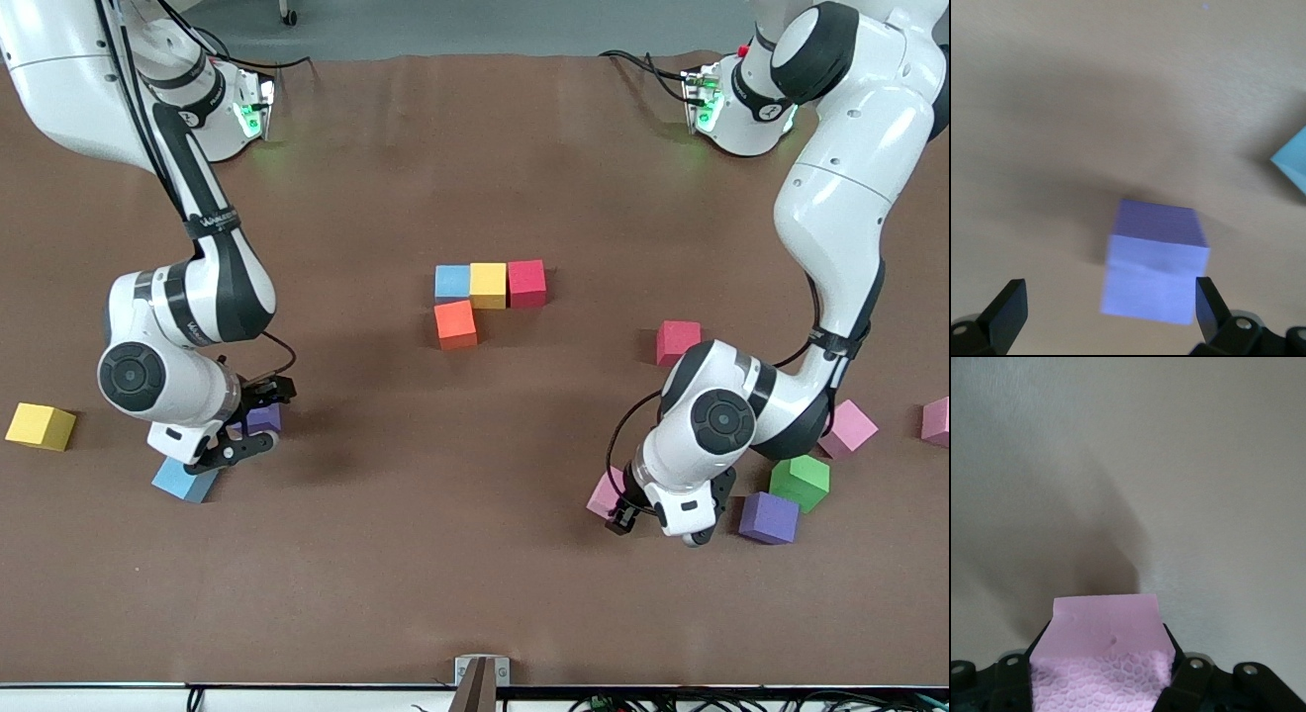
Is the pink block at pixel (x=1102, y=653) farther from the camera than pixel (x=1256, y=583), or is it the other way around? Use a full sentence. From the camera's viewpoint, the farther of the pink block at pixel (x=1102, y=653) and pixel (x=1256, y=583) is pixel (x=1256, y=583).
Is pixel (x=1197, y=445) farther from the camera than pixel (x=1057, y=658), or is it the other way around? Use a full sentence. From the camera's viewpoint, the farther of pixel (x=1197, y=445) and pixel (x=1057, y=658) is pixel (x=1197, y=445).
Is pixel (x=968, y=556) farther from the camera than pixel (x=1217, y=592), or is it the other way around? Use a full sentence. From the camera's viewpoint, the farther of pixel (x=968, y=556) and pixel (x=1217, y=592) is pixel (x=1217, y=592).
What's the z-distance of pixel (x=1235, y=446) from the camera? Roughly is fine. Use a full sentence. Seen from the camera, pixel (x=1235, y=446) lies at a depth of 18 centimetres.
Can you tell how far pixel (x=1188, y=508) is from the camera? Roughly is fine. Tell me briefly. In camera coordinates, pixel (x=1188, y=508) has a depth of 19 centimetres.
What's the 3D distance pixel (x=968, y=556) to the pink block at pixel (x=1102, y=653)? Roughly is fine. Use a full sentence. Pixel (x=968, y=556) and the pink block at pixel (x=1102, y=653) are 10 centimetres apart.
how far is pixel (x=1197, y=445) from pixel (x=1256, y=583) in real life
Roughly is fine. Tell me briefly. The distance separating pixel (x=1256, y=583) and pixel (x=1197, y=445) is roughly 11 centimetres.
